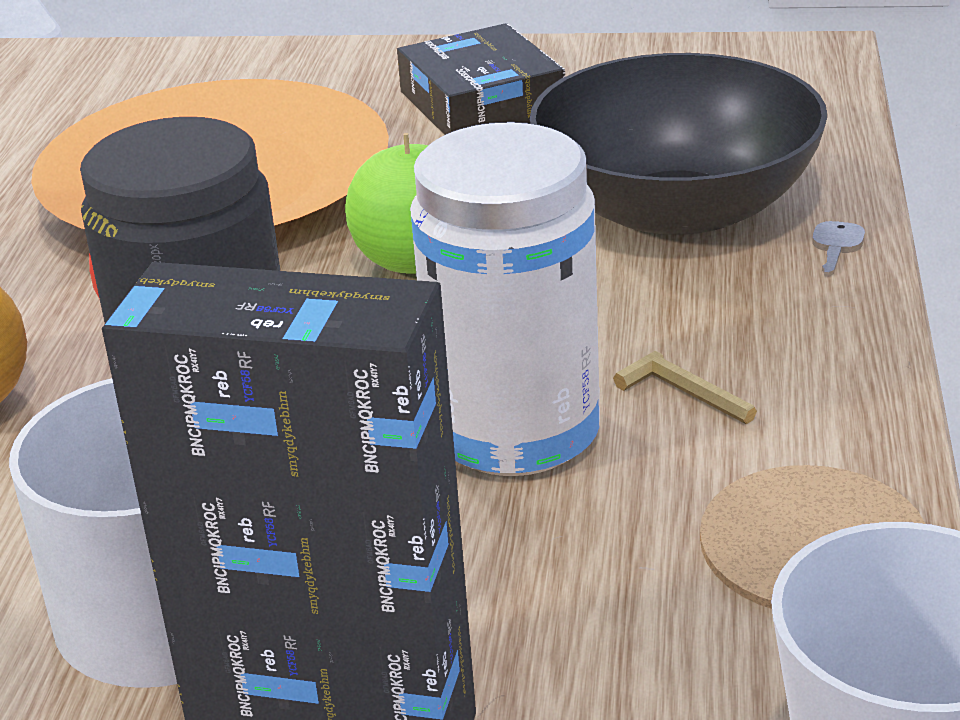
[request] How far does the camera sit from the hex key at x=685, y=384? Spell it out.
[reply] Seventy-four centimetres
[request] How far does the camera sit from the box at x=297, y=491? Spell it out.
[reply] Fifty centimetres
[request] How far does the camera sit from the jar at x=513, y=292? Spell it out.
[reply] Sixty-five centimetres
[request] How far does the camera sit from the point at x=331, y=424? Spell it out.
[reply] Forty-nine centimetres
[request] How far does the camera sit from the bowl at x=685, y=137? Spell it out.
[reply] Ninety-two centimetres
